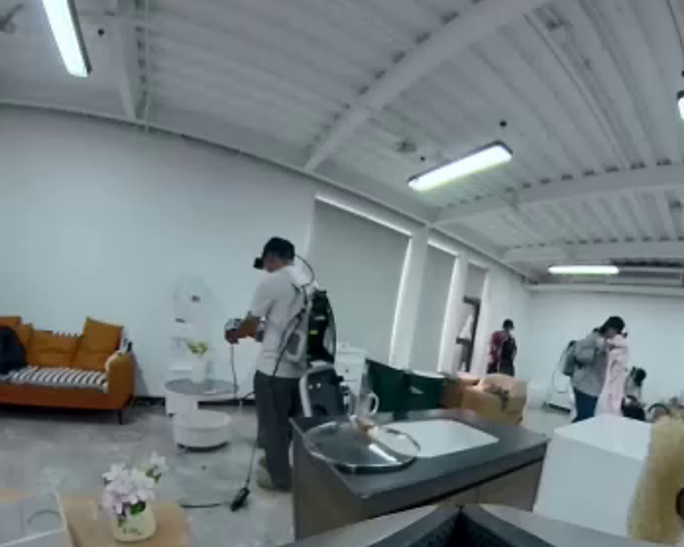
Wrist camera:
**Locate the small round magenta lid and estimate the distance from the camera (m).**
I can't tell, because I don't see any small round magenta lid.

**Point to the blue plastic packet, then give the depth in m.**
I'd need a view that shows the blue plastic packet, and this one doesn't.

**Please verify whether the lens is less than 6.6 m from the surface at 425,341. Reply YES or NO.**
YES

